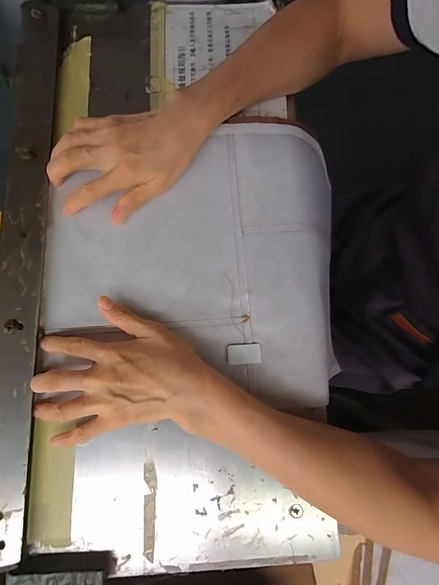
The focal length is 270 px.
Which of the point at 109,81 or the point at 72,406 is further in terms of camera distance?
the point at 109,81

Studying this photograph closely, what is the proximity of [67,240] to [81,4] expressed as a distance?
0.320 m

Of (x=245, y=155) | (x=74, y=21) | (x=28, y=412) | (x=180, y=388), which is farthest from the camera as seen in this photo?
(x=74, y=21)

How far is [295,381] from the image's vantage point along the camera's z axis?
0.262 meters

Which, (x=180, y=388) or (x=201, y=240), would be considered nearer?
(x=180, y=388)

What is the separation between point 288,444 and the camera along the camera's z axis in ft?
0.692

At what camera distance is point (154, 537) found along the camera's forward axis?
241 millimetres

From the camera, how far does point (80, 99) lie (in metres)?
0.324

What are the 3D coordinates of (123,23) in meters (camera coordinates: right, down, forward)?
(-0.125, -0.351, 0.350)

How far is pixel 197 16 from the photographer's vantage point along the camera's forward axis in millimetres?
347

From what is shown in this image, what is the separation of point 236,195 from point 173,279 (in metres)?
0.116

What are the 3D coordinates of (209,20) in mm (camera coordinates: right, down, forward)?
(-13, -351, 346)

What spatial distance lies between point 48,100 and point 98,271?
0.230 m

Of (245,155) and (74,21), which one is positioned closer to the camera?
(245,155)

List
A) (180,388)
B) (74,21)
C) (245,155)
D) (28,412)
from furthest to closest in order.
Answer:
1. (74,21)
2. (245,155)
3. (28,412)
4. (180,388)

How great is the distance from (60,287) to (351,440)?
0.313m

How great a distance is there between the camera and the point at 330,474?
0.203 metres

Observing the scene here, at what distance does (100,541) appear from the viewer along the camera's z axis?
24.0 centimetres

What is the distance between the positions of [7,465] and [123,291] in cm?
18.4

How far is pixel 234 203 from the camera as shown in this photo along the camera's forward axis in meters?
0.296

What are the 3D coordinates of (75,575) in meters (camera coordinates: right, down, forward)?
(-0.121, 0.238, 0.226)

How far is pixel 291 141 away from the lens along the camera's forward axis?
316 millimetres

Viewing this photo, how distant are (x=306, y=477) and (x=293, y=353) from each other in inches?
4.03
